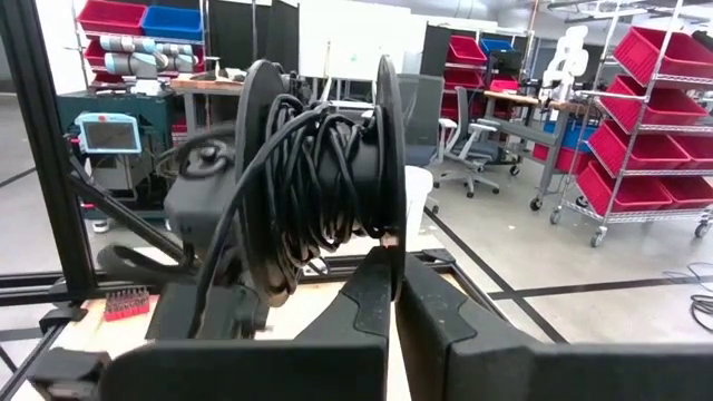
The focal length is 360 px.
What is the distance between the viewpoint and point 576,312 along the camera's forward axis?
1943mm

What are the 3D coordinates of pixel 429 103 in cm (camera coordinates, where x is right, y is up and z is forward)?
(58.8, 81.7, 297.1)

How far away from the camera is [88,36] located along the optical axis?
3197 millimetres

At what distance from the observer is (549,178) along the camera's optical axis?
327.9 centimetres

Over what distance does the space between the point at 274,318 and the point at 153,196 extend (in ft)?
7.531

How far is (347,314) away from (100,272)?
2.605ft

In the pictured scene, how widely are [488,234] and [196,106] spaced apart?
7.416ft

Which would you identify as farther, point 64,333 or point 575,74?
point 575,74

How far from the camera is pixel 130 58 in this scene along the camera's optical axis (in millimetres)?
2106

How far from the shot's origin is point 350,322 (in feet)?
0.205

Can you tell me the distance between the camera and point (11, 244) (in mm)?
2101

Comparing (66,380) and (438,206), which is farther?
(438,206)

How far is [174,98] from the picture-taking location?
2287 mm

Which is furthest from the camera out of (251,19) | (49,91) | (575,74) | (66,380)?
(251,19)

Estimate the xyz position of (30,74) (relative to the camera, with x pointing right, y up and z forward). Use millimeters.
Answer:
(-457, 178, 498)

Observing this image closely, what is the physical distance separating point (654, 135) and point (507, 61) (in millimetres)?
2099

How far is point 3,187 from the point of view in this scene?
2832 millimetres

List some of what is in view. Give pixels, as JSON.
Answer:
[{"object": "wound cord", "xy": [324, 167]}]
